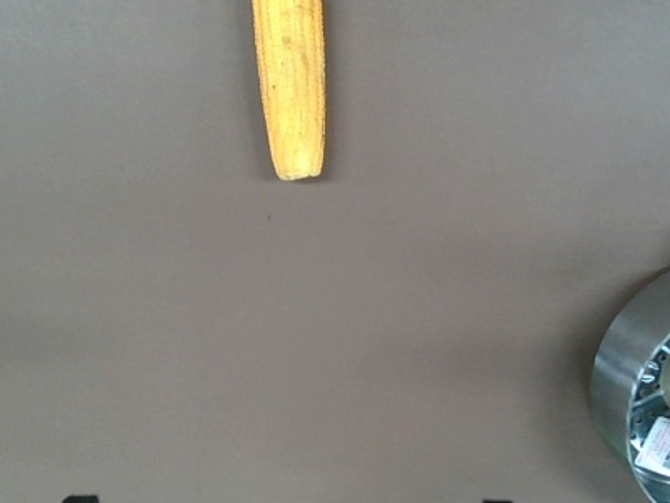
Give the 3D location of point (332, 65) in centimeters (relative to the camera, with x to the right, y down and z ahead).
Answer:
(-0.2, -14.8, 52.2)

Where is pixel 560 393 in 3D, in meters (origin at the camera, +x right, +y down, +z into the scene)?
(0.210, 0.133, 0.593)

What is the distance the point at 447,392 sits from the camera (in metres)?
0.589

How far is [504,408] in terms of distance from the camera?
595 mm

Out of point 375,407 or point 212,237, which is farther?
point 375,407

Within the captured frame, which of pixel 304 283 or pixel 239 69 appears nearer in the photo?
pixel 239 69

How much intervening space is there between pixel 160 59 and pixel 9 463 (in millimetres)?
398

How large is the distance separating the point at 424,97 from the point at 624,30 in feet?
0.550

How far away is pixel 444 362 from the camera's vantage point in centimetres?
58.3

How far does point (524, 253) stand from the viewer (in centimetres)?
56.1

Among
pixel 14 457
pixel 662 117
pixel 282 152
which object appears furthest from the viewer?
pixel 14 457

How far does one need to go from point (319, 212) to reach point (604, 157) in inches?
9.61

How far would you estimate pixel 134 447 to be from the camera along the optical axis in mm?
595

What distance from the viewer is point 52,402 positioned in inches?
22.95

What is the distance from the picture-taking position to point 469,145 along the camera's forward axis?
0.539 metres

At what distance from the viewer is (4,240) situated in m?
0.548

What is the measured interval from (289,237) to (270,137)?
0.302 ft

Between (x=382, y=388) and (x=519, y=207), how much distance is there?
202 millimetres

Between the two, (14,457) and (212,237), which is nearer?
(212,237)

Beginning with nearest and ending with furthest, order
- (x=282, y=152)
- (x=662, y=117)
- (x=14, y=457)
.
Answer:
(x=282, y=152), (x=662, y=117), (x=14, y=457)

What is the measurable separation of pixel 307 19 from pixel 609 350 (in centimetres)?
37.7

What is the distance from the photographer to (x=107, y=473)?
60.1 cm

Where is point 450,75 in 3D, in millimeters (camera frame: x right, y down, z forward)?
(93, -141, 525)
